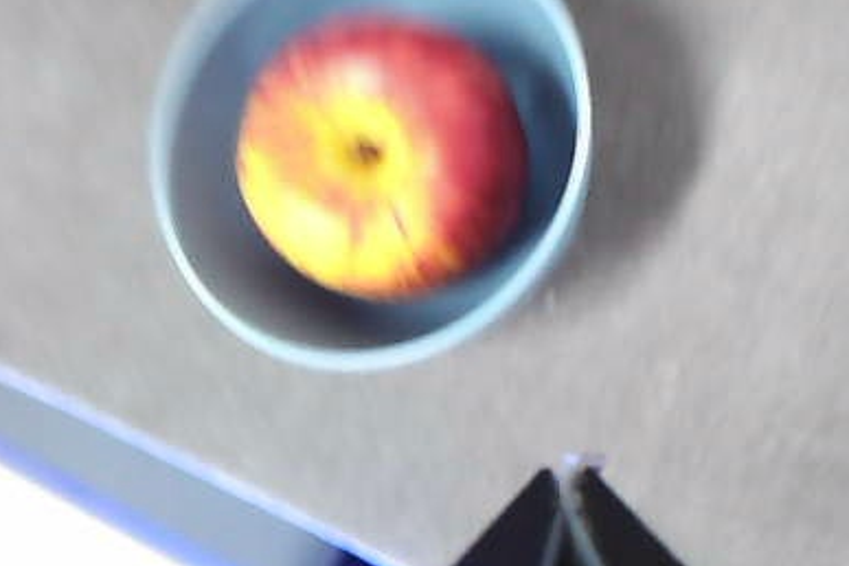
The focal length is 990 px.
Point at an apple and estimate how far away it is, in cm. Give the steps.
Pixel: (380, 150)
Edges: (238, 157), (527, 157)
Size in the image = 527 − 238 = 289 px
Actual size ≈ 7.5 cm
Depth = focal length × actual size / size in the image = 990 × 7.5 / 289 = 25.7 cm
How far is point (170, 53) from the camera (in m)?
0.343
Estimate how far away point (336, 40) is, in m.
0.257
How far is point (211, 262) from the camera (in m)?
0.270
